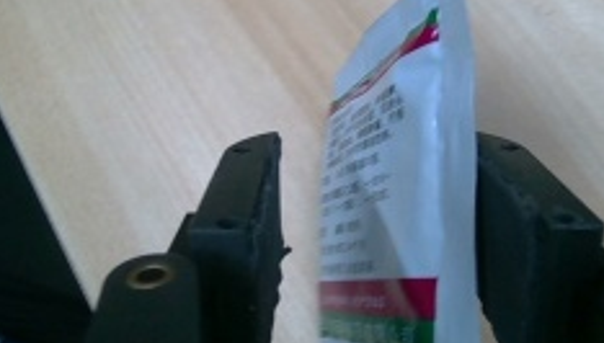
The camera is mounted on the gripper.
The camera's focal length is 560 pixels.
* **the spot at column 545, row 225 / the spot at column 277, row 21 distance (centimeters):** 12
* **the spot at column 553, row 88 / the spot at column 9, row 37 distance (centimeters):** 18
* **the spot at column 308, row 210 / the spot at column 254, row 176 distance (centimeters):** 7
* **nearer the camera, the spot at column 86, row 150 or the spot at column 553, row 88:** spot at column 553, row 88
